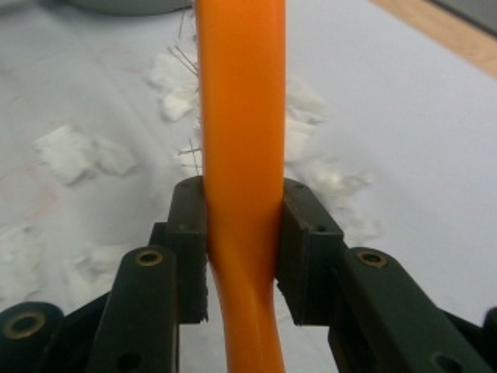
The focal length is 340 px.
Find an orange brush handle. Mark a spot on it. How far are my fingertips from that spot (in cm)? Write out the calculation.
Where the fingertips would meet: pixel (235, 205), depth ~ 11.2 cm
Orange brush handle: pixel (239, 25), depth ~ 7.9 cm
Ahead = object depth - fingertip depth = 7.9 - 11.2 = -3.3 cm
Right of the fingertips ~ -0.2 cm
Down from the fingertips ~ -4.4 cm
Straight-line distance = sqrt(ahead**2 + right**2 + down**2) = sqrt((-3.3)**2 + (-0.2)**2 + (-4.4)**2) = 5.5 cm
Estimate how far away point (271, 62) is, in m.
0.082
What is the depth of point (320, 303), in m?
0.078
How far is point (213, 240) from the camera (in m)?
0.093
